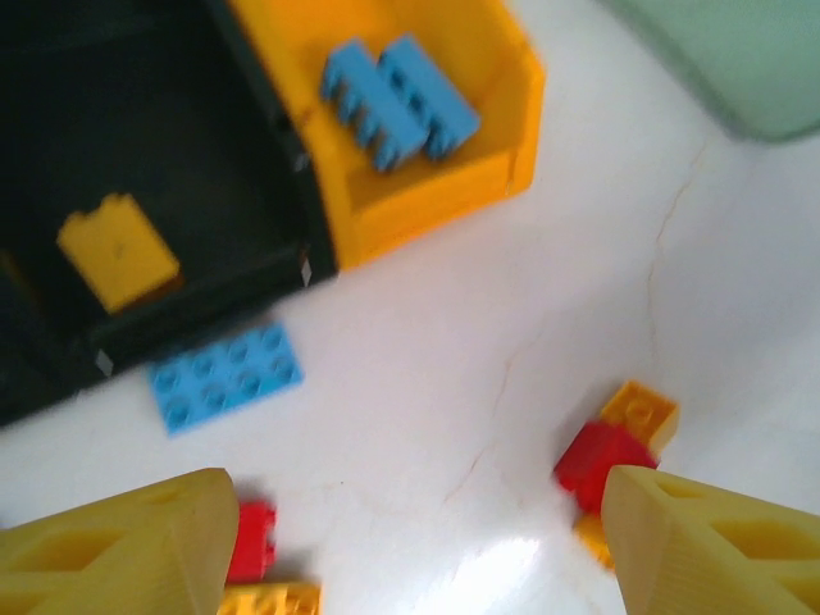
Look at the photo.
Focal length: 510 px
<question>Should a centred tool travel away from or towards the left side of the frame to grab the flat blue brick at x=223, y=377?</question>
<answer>towards</answer>
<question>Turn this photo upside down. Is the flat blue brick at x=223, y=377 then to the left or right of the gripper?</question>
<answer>right</answer>
